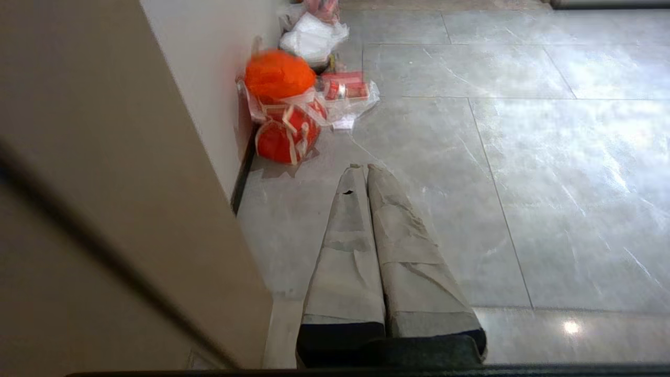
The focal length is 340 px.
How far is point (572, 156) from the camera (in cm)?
108.1
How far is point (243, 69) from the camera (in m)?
1.02
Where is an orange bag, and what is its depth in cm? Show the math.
Location: (280, 76)
Endpoints: (245, 74), (314, 74)
Span in the image = 314 − 245 = 69 px
Physical span ≈ 18.8 cm
Depth = focal length × physical span / span in the image = 340 × 18.8 / 69 = 92.6 cm
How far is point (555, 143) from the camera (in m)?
1.12
